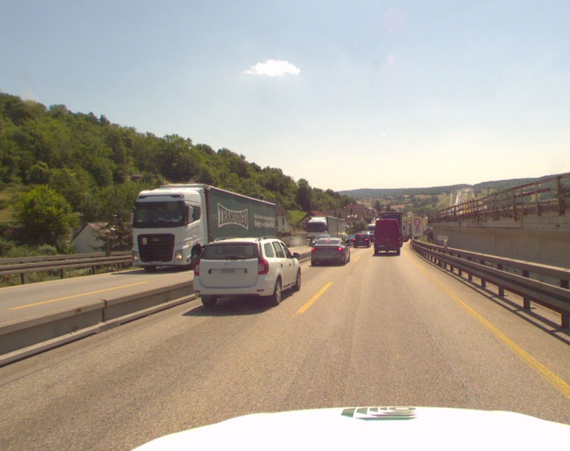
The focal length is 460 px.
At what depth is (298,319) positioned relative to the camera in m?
8.59

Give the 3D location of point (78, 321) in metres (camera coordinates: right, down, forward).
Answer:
(-3.09, 1.48, 7.88)

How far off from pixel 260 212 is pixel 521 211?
1766cm

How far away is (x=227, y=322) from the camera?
8.56 meters

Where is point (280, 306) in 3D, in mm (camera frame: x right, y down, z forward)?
(4, 1751, 10149)

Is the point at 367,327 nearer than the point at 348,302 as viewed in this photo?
Yes

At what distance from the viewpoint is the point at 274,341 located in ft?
22.4

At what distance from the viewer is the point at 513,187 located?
77.2ft

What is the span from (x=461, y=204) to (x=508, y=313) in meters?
35.1

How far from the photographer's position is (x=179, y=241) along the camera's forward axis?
22323 mm

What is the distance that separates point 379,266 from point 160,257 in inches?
401

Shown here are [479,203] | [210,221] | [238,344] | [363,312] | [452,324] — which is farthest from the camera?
[479,203]

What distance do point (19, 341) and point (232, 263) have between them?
11.9 ft

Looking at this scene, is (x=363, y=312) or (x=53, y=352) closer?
(x=53, y=352)

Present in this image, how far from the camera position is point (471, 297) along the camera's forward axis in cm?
1025

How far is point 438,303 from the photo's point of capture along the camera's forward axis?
382 inches

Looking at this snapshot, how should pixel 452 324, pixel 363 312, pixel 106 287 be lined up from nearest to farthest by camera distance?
pixel 452 324 → pixel 363 312 → pixel 106 287

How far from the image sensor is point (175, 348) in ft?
22.1

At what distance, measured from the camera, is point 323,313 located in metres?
8.86

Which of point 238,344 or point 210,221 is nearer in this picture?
point 238,344

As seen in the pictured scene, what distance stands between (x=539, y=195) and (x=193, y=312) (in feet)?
58.1

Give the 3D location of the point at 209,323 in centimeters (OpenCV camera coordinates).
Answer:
(-125, 173, 853)

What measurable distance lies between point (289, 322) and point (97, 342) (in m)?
2.93
